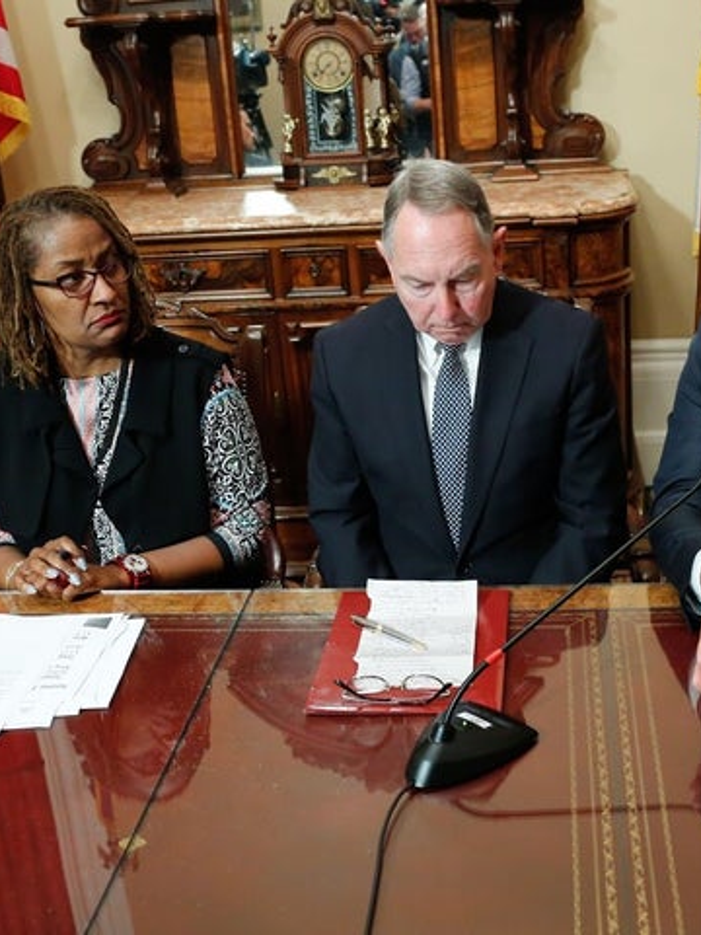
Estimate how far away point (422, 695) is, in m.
1.583
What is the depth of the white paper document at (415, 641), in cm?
164.8
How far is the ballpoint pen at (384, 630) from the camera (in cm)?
164.5
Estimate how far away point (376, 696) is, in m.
1.509
